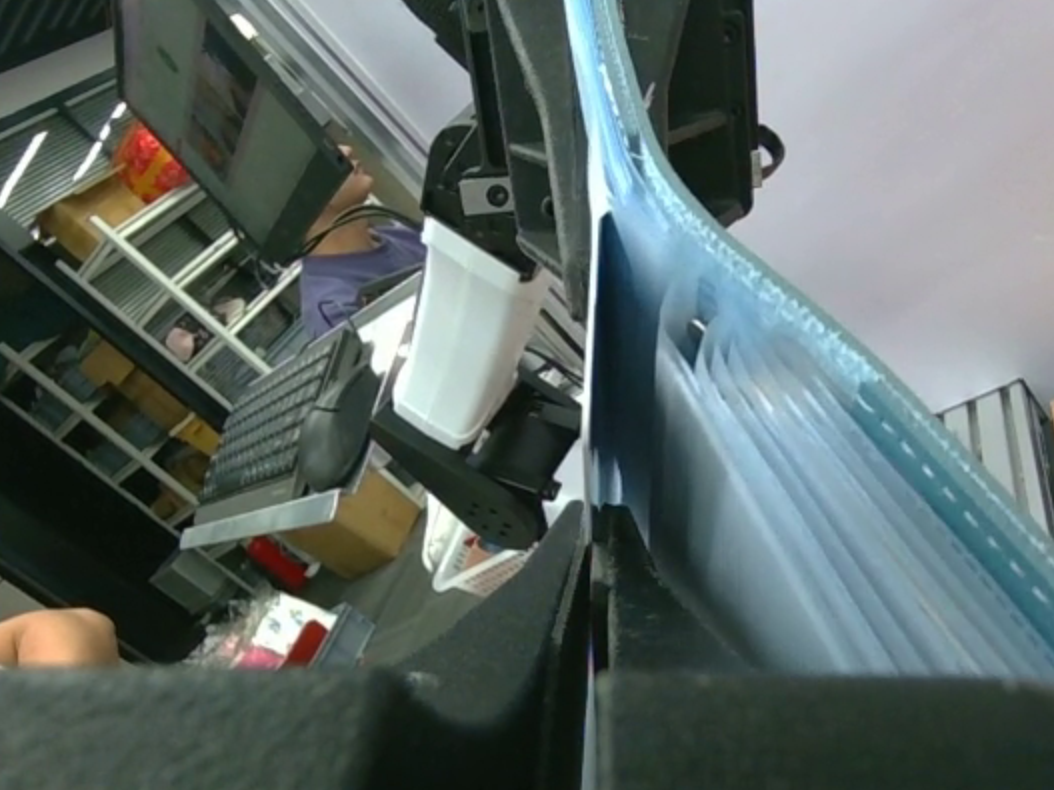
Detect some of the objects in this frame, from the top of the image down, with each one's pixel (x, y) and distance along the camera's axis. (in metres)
- cardboard box: [109, 199]; 4.017 m
- metal shelf rack: [149, 269]; 3.889 m
- cardboard box: [105, 365]; 4.281 m
- black keyboard: [261, 439]; 0.753 m

